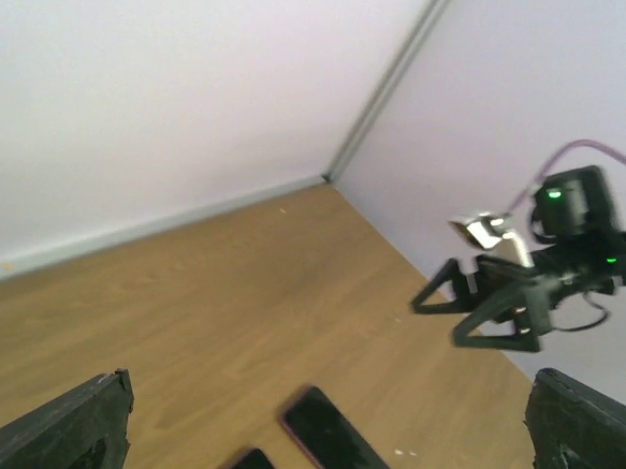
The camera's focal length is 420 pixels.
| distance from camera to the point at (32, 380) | 401 mm |
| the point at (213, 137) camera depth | 584 mm |
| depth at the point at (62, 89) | 380 mm |
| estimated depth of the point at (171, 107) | 488 mm |
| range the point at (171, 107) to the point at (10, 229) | 215 mm |
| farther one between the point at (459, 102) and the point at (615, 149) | the point at (459, 102) |
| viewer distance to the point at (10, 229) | 452 mm |
